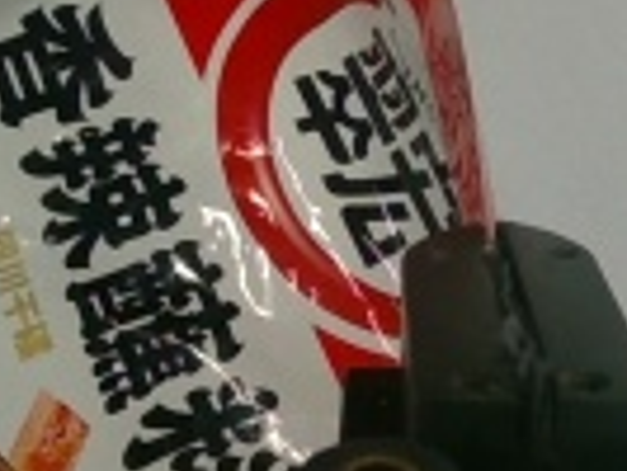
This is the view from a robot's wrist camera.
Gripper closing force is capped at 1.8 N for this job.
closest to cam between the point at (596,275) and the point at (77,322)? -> point at (596,275)
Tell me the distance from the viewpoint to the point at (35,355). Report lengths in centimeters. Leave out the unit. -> 18.2
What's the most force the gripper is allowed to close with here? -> The gripper's closing force is capped at 1.8 N.
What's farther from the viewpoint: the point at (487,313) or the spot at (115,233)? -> spot at (115,233)
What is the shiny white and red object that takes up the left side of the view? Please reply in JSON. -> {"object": "plastic food packet"}
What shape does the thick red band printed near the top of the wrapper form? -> A curved ring
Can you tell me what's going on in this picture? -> A glossy white and red packet printed with large black Chinese characters sits at a tilt beside a dark gripper finger, against a plain grey background.
